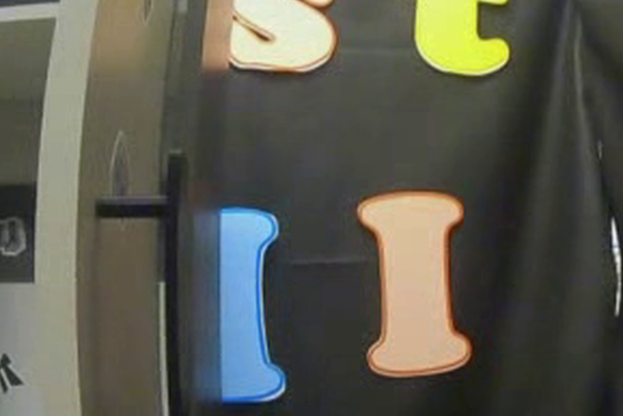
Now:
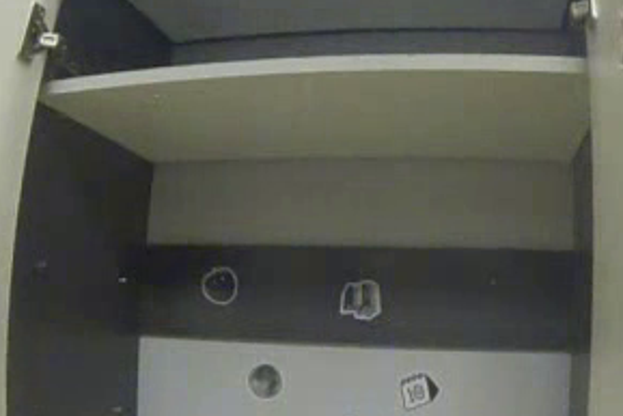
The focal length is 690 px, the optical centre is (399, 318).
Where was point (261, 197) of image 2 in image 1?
out of view
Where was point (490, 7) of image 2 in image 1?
out of view
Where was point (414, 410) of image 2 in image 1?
hidden
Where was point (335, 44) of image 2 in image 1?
out of view
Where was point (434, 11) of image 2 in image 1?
out of view
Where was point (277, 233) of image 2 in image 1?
out of view
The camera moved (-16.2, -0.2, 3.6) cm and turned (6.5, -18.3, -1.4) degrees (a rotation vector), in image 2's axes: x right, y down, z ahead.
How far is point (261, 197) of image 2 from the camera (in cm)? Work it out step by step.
In image 1: out of view, so can't triangulate
Estimated depth ≈ 79.7 cm
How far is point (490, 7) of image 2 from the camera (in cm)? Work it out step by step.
In image 1: out of view, so can't triangulate
Estimated depth ≈ 65.0 cm
